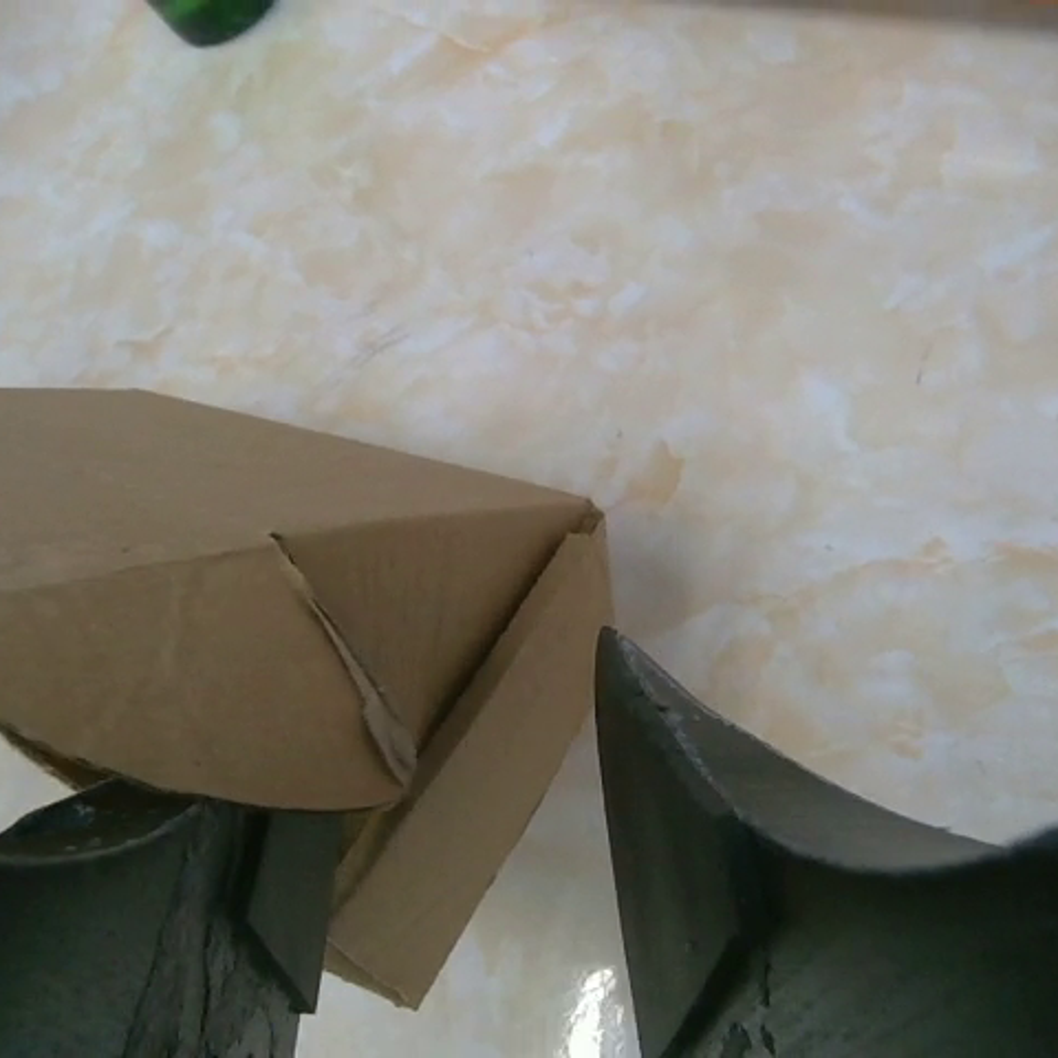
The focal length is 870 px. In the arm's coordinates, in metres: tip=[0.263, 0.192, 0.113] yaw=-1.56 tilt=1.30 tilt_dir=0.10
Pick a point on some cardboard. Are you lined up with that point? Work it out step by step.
Cardboard: at (184, 596)
Spot straight below the gripper: (522, 689)
Gap right in the picture ≈ -0.014 m
Gap up in the picture ≈ -0.009 m (measured in the arm's xy plane; from this camera angle, the point appears above the landing spot)
Picture right, in the arm's axes = (cos(yaw), sin(yaw)) = (cos(-1.56), sin(-1.56)) = (0.011, -1.000)
Picture up, in the arm's axes = (-sin(yaw), cos(yaw)) = (1.000, 0.011)
Move = gap right · picture right + gap up · picture up = -0.014 · (0.011, -1.000) + (-0.009) · (1.000, 0.011) = (-0.009, 0.014) m
New position = tip + move = (0.263, 0.192) + (-0.009, 0.014) = (0.254, 0.206) m
Length of the move = √((-0.009)² + 0.014²) = 0.017 m
Lined up (within 0.02 m)? 0.017 < 0.02, so yes
